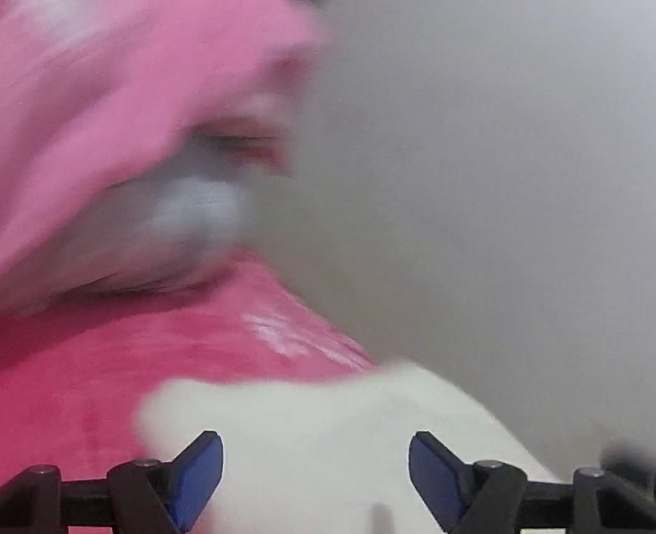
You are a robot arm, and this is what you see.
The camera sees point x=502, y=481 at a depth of 8.8 cm.
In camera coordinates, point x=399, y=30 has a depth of 105.5 cm.
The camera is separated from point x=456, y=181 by 102.4 cm.
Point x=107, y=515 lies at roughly 8.1 cm from the camera.
